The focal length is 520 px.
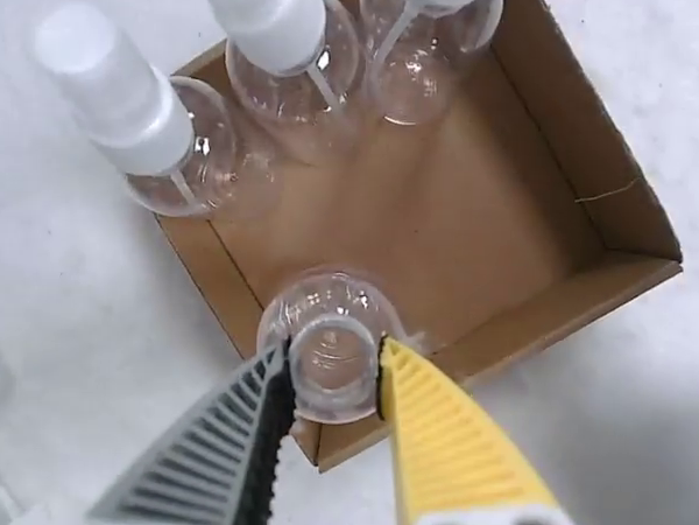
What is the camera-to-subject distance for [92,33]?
101mm

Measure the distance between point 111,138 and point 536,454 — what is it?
0.22 meters

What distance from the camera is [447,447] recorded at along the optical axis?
94 millimetres

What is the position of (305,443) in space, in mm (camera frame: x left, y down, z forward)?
(16, 67, 195)

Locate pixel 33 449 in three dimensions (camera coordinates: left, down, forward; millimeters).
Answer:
(152, 90, 250)

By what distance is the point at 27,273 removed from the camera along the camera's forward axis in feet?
0.81

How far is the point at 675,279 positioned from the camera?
24.4cm

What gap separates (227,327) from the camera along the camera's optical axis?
198 mm

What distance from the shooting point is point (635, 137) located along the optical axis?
0.798ft

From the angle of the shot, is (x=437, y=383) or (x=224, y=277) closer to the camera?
(x=437, y=383)

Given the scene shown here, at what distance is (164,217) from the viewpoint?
0.652 ft

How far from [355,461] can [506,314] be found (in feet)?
0.32

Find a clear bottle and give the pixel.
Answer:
(330, 305)

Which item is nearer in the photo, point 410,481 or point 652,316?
point 410,481

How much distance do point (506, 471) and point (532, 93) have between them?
0.18 metres

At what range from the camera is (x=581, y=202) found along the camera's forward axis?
0.797 ft

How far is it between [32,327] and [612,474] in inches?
11.08

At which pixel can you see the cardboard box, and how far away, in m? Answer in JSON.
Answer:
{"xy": [470, 219], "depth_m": 0.243}

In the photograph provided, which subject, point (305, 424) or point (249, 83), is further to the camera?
point (305, 424)
